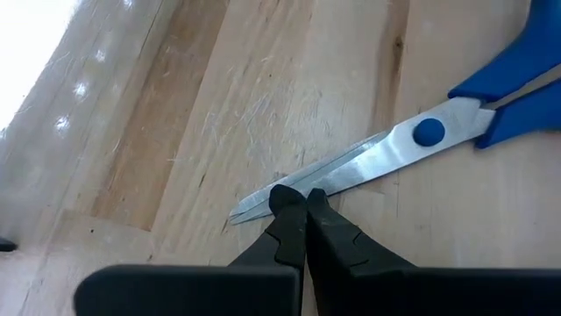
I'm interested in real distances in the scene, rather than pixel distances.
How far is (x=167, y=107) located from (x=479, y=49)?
13.1 centimetres

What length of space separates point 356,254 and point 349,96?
0.228ft

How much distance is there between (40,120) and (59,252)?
0.175 feet

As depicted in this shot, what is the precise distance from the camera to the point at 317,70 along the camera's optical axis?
0.374 ft

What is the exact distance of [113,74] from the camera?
11.5cm

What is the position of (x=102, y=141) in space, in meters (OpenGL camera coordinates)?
(-0.072, 0.007, -0.113)

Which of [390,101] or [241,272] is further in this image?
[390,101]

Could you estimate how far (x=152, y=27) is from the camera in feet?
0.385

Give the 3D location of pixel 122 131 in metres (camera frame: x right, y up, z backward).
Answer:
(-0.065, 0.012, -0.115)

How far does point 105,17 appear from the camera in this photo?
12.0 centimetres

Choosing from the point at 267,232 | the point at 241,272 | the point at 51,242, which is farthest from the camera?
the point at 51,242

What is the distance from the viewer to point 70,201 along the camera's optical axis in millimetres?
107

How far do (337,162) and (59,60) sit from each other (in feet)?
0.404

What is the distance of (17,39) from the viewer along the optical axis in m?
0.122

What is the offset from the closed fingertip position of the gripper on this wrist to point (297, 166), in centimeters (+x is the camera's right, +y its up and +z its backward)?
(-0.4, 1.7, 0.0)

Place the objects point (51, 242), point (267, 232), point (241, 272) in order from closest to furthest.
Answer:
point (241, 272)
point (267, 232)
point (51, 242)

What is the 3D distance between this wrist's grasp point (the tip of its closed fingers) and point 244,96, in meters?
0.052

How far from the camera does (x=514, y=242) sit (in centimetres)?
10.5

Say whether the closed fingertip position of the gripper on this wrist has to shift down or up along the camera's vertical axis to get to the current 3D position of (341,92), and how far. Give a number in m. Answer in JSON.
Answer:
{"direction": "up", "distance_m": 0.046}

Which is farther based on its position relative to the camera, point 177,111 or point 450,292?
point 177,111

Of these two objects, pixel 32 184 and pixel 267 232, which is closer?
pixel 267 232

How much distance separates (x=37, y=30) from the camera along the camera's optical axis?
4.81 inches

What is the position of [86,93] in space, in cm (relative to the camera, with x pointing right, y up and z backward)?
(-8.0, 2.7, -11.5)

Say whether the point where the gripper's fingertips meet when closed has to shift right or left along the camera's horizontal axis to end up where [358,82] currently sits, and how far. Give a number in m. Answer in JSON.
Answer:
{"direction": "right", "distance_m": 0.021}

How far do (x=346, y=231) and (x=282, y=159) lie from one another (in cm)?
4.3

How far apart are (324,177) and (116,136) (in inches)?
3.36

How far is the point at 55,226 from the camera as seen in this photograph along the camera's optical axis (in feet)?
0.346
